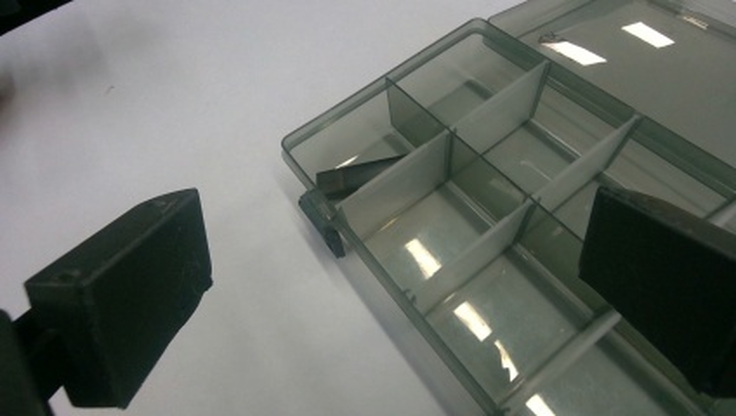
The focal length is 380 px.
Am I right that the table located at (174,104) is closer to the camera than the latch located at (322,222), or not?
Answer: No
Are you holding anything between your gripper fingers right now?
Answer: No, nothing.
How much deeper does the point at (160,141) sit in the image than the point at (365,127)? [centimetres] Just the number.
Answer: 4.4
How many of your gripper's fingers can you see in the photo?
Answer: Two gripper fingers are visible.
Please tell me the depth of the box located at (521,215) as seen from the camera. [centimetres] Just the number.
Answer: 15.1
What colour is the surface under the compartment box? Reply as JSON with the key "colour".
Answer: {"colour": "white"}
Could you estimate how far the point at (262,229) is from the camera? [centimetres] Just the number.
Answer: 20.6
